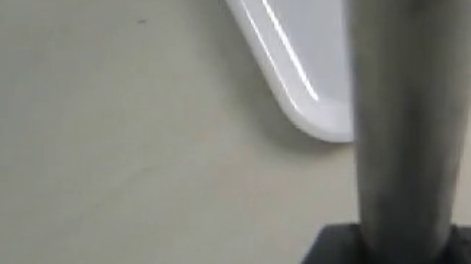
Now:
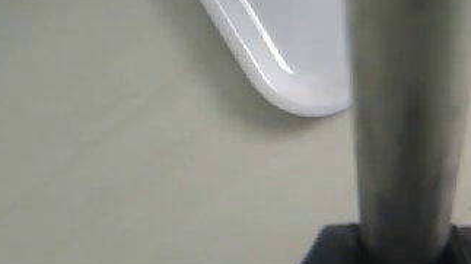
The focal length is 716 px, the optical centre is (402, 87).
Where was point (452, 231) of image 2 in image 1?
on the gripper
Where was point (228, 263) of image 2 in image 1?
out of view
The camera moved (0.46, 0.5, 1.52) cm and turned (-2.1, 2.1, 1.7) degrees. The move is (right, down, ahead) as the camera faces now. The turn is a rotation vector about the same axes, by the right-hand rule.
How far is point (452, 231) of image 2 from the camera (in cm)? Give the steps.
Match in image 1: it moves with the camera, so can't triangulate
Depth: about 11.2 cm
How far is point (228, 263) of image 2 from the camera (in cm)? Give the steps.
Match in image 1: out of view, so can't triangulate
Depth: about 32.2 cm
